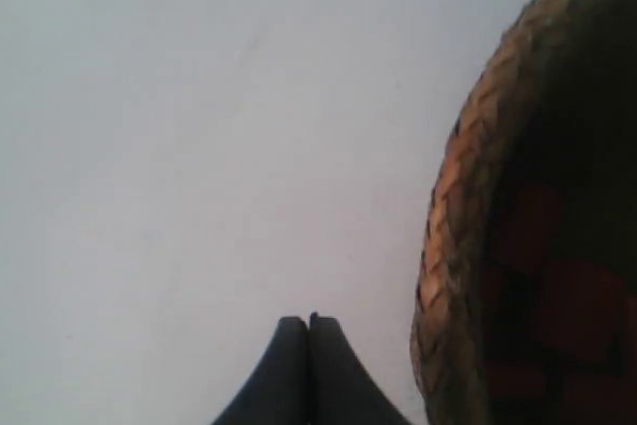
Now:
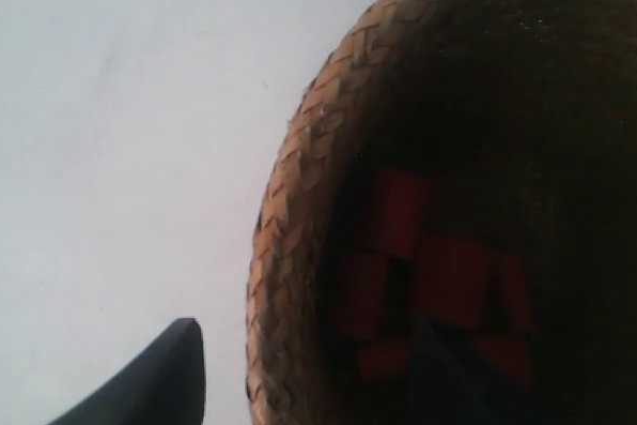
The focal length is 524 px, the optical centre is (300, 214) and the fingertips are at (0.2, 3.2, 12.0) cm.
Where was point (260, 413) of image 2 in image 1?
[434, 321]
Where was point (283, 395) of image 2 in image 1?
[463, 309]
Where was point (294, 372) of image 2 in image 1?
[473, 292]
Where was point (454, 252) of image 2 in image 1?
[587, 278]
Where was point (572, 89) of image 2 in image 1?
out of view
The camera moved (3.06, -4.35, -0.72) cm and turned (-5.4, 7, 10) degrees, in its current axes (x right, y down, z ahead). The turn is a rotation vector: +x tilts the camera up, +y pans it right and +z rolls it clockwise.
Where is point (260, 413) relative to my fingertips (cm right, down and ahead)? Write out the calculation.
In image 1: (434, 321)
Lens distortion: small
Corrected for the turn = (434, 321) rotated by (5.4, -7, -10) degrees = (378, 250)
Parallax in y = 250 - 413 = -163 px
Pixels from centre = 250 - 214 = 36 px
Depth = (focal length × move down - pixels from centre × move ahead) / parallax = (524 × (-4.35) - 36 × (-0.72)) / (-163) = (-2279.4 - (-25.92)) / (-163) = -2253.48 / (-163) = 13.8 cm
Right of the camera = (x - centre x) × depth / focal length = (260 - 300) × 13.8 / 524 = -1.1 cm
Down from the camera = (y - centre y) × depth / focal length = (413 - 214) × 13.8 / 524 = 5.2 cm
From the fingertips = (right, down, depth) - fingertips = (-1.1, 5.2, 13.8) - (0.2, 3.2, 12.0) = (-1.3, 2.0, 1.8) cm
Would the fingertips close on that exact spot? no
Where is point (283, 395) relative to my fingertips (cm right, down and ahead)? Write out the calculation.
In image 1: (463, 309)
Lens distortion: small
Corrected for the turn = (463, 309) rotated by (5.4, -7, -10) degrees = (403, 234)
Parallax in y = 234 - 395 = -161 px
Pixels from centre = 234 - 214 = 20 px
Depth = (focal length × move down - pixels from centre × move ahead) / parallax = (524 × (-4.35) - 20 × (-0.72)) / (-161) = (-2279.4 - (-14.4)) / (-161) = -2265 / (-161) = 14.1 cm
Right of the camera = (x - centre x) × depth / focal length = (283 - 300) × 14.1 / 524 = -0.5 cm
Down from the camera = (y - centre y) × depth / focal length = (395 - 214) × 14.1 / 524 = 4.9 cm
From the fingertips = (right, down, depth) - fingertips = (-0.5, 4.9, 14.1) - (0.2, 3.2, 12.0) = (-0.7, 1.7, 2.1) cm
Would the fingertips close on that exact spot? no
